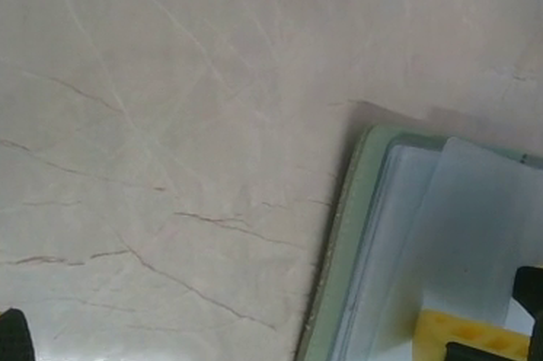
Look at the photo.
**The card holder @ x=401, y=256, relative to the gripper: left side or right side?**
Right

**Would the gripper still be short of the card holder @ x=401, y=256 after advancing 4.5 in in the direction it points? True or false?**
False

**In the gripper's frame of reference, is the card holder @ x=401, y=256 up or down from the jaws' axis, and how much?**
Down by 2.2 in

